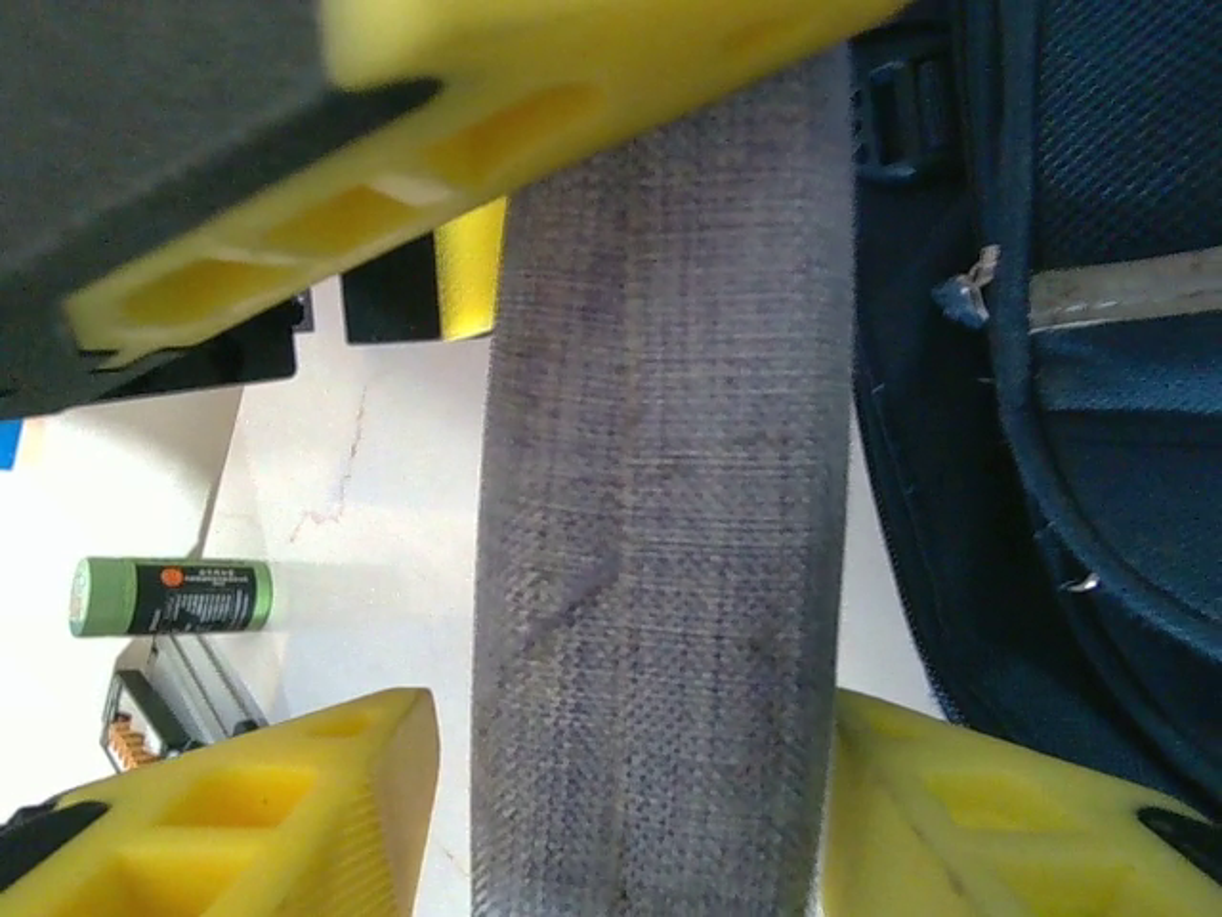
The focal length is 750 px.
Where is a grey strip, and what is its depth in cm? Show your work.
Position in the image: (669, 444)
Opposite edges: (484, 477), (845, 493)
Size in the image = √((845 - 484)² + (493 - 477)²) = 361 px
Actual size ≈ 3.4 cm
Depth = focal length × actual size / size in the image = 750 × 3.4 / 361 = 7.1 cm
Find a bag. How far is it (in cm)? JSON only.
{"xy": [1041, 134], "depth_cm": 11.9}
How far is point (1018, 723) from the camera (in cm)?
13.2
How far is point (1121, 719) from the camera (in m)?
0.120
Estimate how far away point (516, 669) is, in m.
0.072
